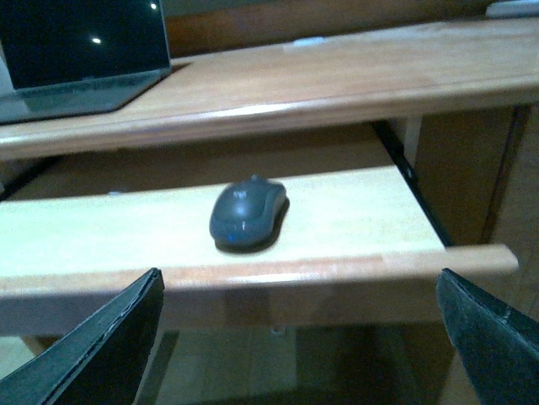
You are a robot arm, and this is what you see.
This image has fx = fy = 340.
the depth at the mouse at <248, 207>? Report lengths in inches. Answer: 10.4 inches
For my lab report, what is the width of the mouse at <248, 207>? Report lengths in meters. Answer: 0.054 meters
